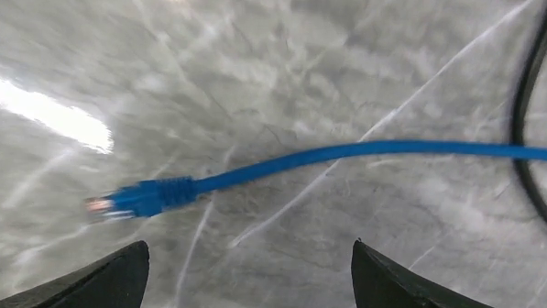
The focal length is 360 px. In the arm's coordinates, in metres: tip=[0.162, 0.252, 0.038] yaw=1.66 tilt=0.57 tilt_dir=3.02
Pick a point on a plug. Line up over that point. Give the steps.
Plug: pixel (112, 205)
Spot straight below the gripper: (243, 229)
Gap right in the image ~ -0.057 m
Gap up in the image ~ 0.016 m
Image right, in the arm's axes = (cos(yaw), sin(yaw)) = (cos(1.66), sin(1.66)) = (-0.089, 0.996)
Image up, in the arm's axes = (-sin(yaw), cos(yaw)) = (-0.996, -0.089)
Move = gap right * image right + gap up * image up = -0.057 * (-0.089, 0.996) + 0.016 * (-0.996, -0.089) = (-0.011, -0.058) m
New position = tip + move = (0.162, 0.252) + (-0.011, -0.058) = (0.151, 0.194) m
Distance to move = sqrt((-0.011)**2 + (-0.058)**2) = 0.059 m
Lined up already (within 0.02 m)? 0.059 >= 0.02, so no
